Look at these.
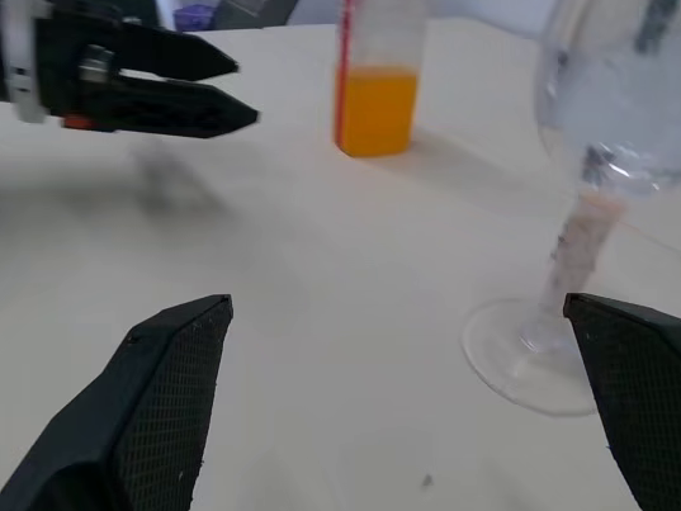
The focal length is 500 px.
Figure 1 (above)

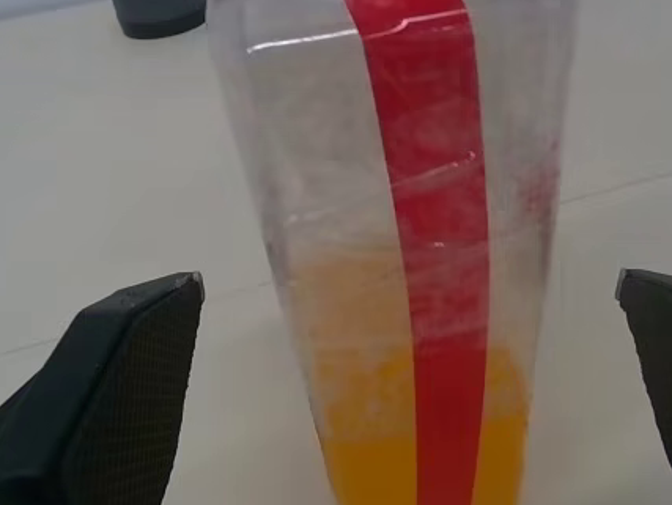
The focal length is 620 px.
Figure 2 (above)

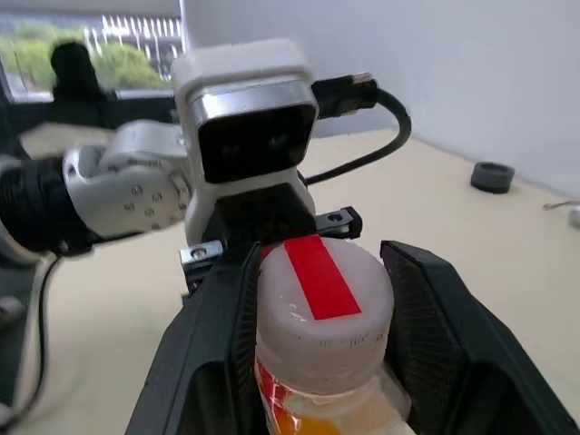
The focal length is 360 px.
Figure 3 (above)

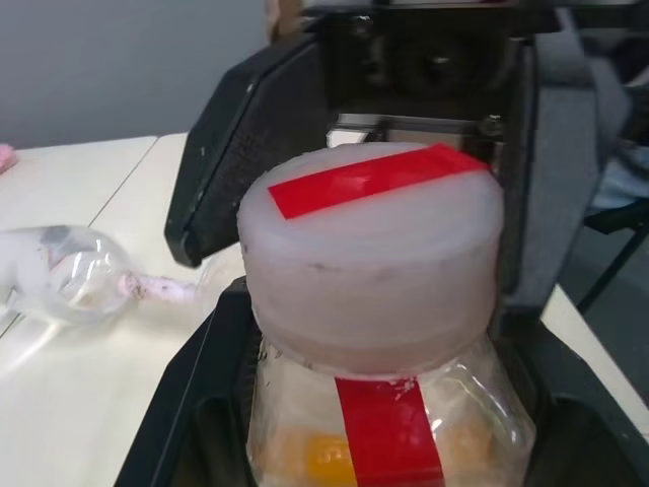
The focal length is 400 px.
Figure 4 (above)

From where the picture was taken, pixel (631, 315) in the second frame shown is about 9.6cm away.
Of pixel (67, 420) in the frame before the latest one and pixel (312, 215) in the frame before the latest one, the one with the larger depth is pixel (67, 420) in the frame before the latest one.
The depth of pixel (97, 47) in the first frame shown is 24.8cm.
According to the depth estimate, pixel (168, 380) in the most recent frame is 6.4cm from the camera.
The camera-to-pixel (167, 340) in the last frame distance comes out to 25.2cm.
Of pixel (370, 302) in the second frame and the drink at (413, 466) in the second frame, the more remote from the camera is the drink at (413, 466) in the second frame.
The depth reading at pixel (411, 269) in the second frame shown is 9.4cm.
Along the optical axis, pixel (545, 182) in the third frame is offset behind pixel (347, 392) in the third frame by 51.4cm.
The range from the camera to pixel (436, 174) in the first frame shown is 35.0cm.
